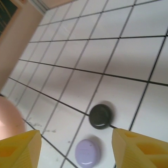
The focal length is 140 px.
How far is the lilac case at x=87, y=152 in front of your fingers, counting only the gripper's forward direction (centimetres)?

Estimated 9.7 cm.

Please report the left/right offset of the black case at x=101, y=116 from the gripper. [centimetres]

Just about 4.9 cm right.

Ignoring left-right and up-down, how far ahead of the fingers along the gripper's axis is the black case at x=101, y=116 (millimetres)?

About 137 mm along the axis.

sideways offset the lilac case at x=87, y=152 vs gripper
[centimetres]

Roughly 2.3 cm right for the lilac case at x=87, y=152.

